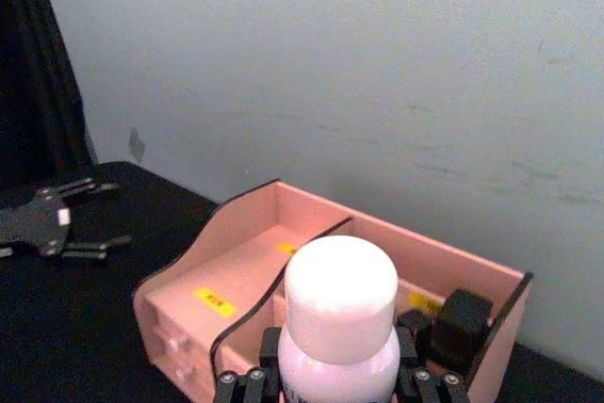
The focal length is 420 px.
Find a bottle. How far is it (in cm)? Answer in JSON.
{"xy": [339, 347], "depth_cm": 11.9}
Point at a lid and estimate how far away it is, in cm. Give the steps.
Location: (342, 279)
Edges: (341, 236), (341, 364)
Size in pixels = 364 - 236 = 128 px
True size ≈ 3.9 cm
Depth = focal length × true size / size in pixels = 420 × 3.9 / 128 = 12.8 cm
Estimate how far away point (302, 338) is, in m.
0.12
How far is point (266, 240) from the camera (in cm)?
46.3
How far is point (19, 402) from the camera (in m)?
0.38
